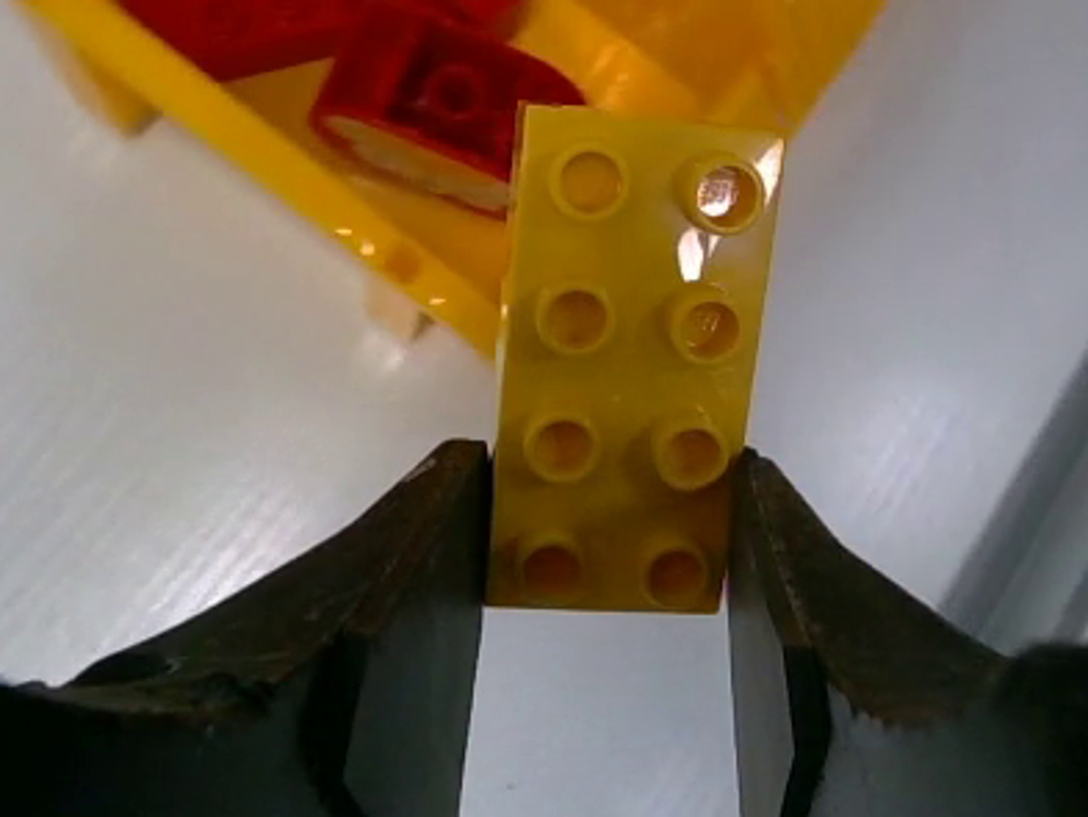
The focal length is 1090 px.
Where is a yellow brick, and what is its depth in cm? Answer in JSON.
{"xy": [640, 222], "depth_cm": 13.1}
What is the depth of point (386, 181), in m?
0.290
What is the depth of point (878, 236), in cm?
33.1
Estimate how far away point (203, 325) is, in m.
0.278
